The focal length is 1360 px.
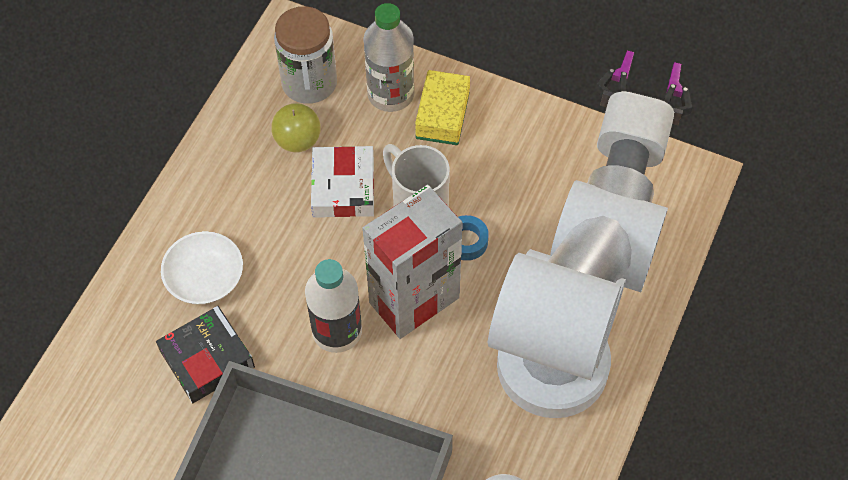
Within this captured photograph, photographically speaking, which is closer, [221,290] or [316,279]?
[316,279]

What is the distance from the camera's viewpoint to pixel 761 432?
2414 mm

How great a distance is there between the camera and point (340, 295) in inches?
58.37

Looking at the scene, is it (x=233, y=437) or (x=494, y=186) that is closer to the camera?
(x=233, y=437)

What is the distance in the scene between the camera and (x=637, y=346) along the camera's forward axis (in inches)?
62.29

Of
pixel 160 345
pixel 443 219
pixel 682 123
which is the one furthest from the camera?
pixel 682 123

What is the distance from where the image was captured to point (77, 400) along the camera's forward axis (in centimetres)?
155.3

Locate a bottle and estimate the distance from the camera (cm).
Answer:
(333, 307), 148.7 cm

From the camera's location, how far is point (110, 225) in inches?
103.56

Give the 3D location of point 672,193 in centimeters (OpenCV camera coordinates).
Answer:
(30.8, -5.8, 168.4)

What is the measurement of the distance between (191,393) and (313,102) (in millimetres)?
429

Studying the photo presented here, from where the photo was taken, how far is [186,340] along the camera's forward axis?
1.556 metres

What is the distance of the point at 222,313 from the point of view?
5.159 feet

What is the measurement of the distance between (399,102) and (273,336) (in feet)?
1.157

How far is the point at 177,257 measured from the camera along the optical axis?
5.348 ft

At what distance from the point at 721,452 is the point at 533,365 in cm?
101.1

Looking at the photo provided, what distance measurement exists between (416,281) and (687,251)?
36.2cm

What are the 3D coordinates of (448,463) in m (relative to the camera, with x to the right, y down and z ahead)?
(0.027, 0.249, 1.513)
